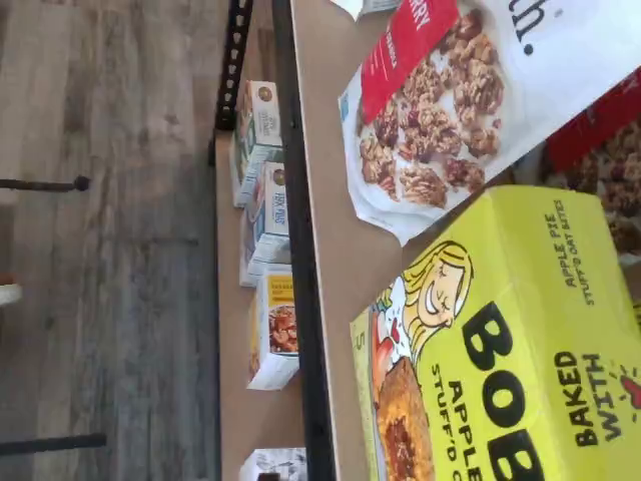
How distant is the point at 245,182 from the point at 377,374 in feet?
2.469

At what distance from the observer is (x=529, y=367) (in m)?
0.193

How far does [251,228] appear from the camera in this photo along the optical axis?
0.958 meters

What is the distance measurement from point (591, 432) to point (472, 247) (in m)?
0.075

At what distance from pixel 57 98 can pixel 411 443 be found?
1179mm

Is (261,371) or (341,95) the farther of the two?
(261,371)

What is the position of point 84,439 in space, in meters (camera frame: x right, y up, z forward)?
(-0.380, -0.291, 0.945)

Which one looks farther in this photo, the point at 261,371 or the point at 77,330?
the point at 77,330

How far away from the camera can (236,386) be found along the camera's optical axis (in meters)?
0.972

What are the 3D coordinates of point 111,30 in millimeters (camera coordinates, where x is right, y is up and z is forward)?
(-474, 481, 1328)

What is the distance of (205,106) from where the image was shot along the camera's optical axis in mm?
1296

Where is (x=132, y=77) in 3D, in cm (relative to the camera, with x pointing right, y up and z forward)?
(-41.5, 36.7, 128.4)

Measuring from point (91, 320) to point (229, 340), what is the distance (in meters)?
0.242

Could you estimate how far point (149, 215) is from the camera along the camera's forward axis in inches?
45.10

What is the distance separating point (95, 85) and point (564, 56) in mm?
1186

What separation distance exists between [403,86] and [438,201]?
6.6 cm

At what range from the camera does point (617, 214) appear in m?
0.349

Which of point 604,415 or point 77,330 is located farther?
point 77,330

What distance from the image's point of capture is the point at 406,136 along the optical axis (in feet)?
1.074

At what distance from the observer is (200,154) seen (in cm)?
123.7

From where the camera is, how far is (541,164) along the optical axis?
39.9cm

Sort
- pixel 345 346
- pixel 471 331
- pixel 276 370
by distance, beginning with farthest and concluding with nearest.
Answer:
pixel 276 370 → pixel 345 346 → pixel 471 331

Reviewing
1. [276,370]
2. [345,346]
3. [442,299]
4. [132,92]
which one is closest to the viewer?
[442,299]
